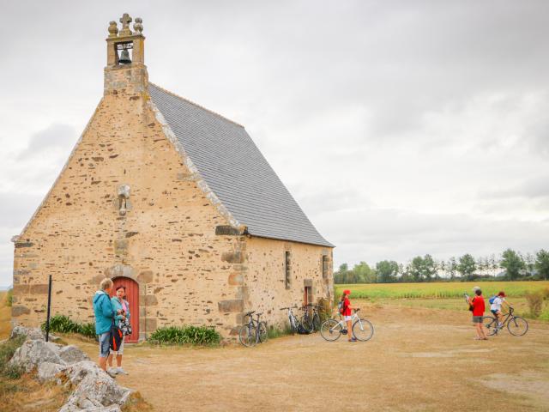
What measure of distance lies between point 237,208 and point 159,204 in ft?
8.43

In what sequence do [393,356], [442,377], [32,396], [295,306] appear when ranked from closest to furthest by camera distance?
[32,396] → [442,377] → [393,356] → [295,306]

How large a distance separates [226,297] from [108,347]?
707 centimetres

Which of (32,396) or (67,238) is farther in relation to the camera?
(67,238)

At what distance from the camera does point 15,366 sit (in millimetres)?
9414

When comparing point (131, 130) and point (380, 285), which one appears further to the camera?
point (380, 285)

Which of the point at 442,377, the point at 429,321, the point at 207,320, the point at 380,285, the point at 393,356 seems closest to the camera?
the point at 442,377

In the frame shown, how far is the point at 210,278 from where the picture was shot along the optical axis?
1714cm

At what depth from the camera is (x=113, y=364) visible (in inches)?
494

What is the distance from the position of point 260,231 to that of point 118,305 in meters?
8.68

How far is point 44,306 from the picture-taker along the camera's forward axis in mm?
18922

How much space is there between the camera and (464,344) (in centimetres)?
1641

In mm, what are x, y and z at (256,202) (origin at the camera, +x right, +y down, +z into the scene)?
(-701, -147, 21094)

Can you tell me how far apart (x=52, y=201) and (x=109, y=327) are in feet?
35.1

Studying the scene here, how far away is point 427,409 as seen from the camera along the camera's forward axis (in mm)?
8367

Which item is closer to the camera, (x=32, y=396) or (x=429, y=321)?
(x=32, y=396)

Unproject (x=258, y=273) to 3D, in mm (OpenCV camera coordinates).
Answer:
(-524, 2223, 18312)

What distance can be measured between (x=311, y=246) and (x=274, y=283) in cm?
484

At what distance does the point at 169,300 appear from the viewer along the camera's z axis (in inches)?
686

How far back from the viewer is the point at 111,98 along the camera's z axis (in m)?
19.1

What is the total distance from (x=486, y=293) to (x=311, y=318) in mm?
30349

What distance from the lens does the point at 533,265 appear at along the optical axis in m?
70.5

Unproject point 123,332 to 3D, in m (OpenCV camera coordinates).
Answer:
(-2.85, 2.38, 10.43)
